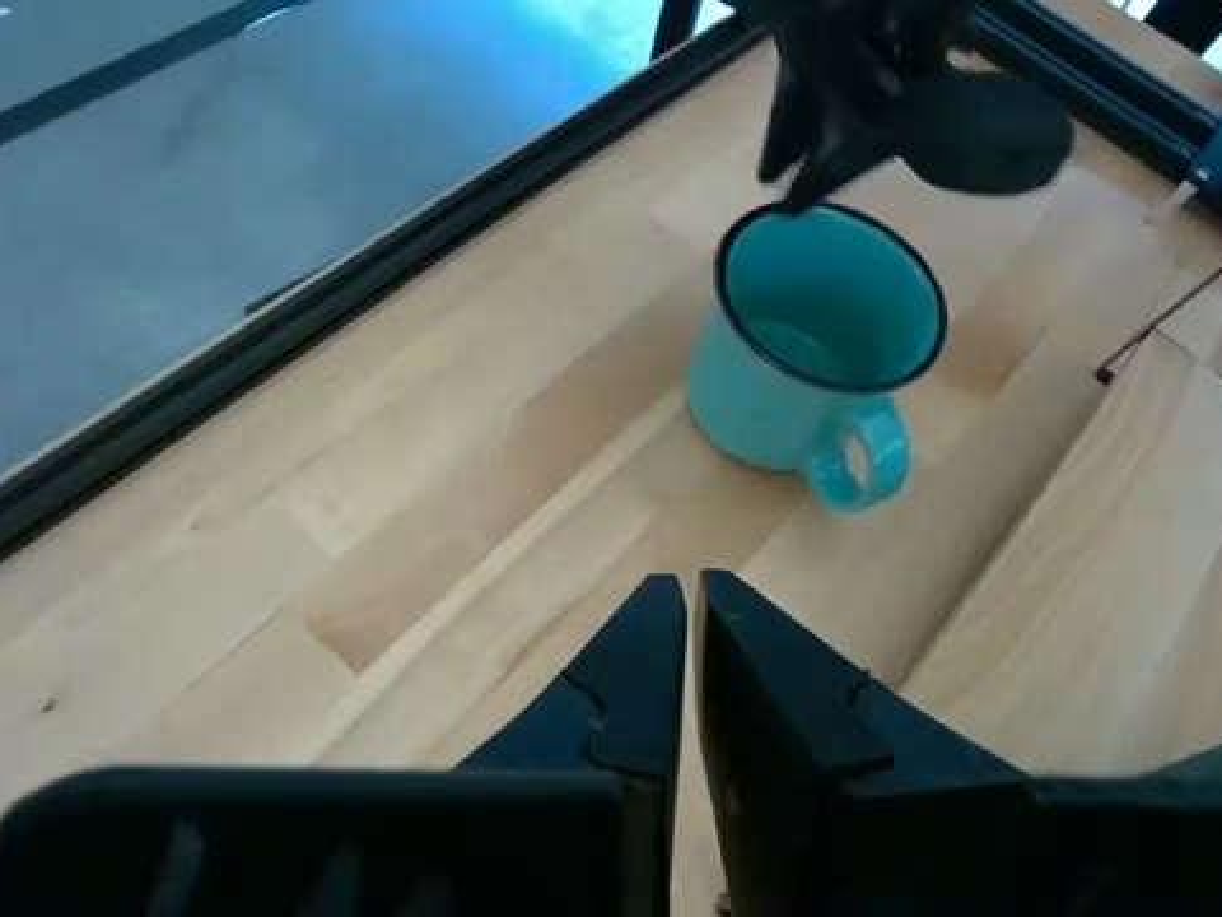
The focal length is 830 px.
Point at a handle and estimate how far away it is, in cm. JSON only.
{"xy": [854, 472], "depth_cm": 38.7}
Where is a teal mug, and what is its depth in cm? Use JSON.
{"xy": [826, 329], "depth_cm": 43.8}
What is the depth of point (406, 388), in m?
0.432
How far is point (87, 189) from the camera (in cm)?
146.9
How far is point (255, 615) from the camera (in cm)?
36.7
